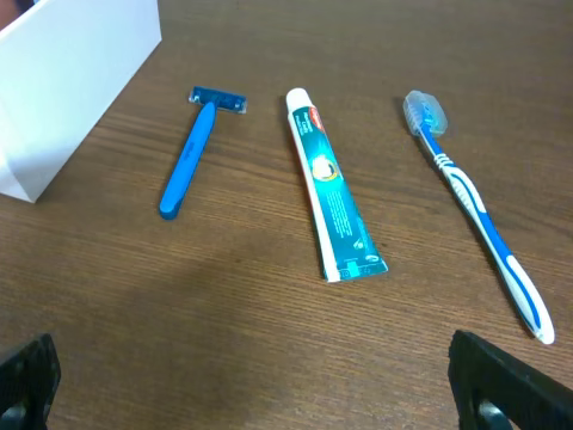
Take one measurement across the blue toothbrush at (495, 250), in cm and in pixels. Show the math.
Actual size: about 19.1 cm
Endpoints: (411, 91), (544, 343)
Size in pixels = sqrt((544 - 411)^2 + (343 - 91)^2) = 285 px
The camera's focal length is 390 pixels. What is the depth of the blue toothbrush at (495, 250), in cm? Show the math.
Distance from the camera = focal length * actual size / size in pixels = 390 * 19.1 / 285 = 26.1 cm
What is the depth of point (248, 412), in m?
0.177
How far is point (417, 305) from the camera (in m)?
0.213
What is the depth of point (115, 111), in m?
0.287
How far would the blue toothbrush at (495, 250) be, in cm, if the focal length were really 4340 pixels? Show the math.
Distance from the camera = focal length * actual size / size in pixels = 4340 * 19.1 / 285 = 290.9 cm
